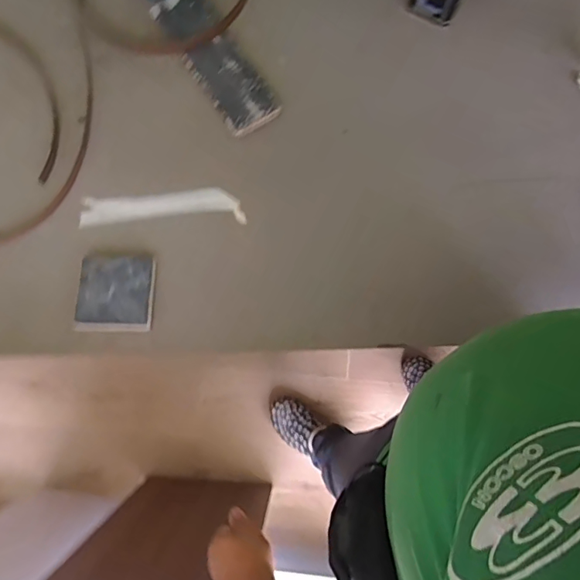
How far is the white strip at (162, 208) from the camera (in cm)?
79.2
